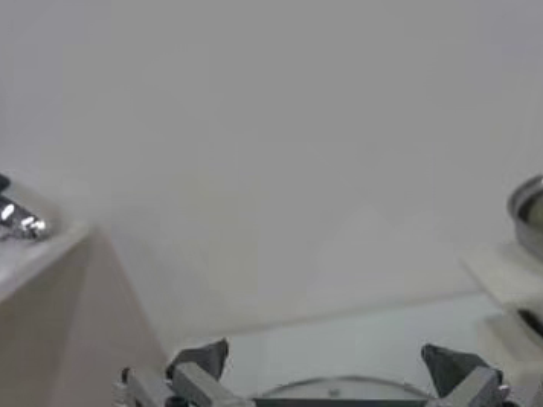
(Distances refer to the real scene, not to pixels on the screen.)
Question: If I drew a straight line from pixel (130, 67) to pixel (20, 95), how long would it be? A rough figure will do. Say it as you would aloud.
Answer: Fifteen centimetres.

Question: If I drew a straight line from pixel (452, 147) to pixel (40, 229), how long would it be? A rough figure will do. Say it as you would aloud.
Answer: Fifty-three centimetres.

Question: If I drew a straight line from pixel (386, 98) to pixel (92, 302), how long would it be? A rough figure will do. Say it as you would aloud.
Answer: Fifty centimetres.

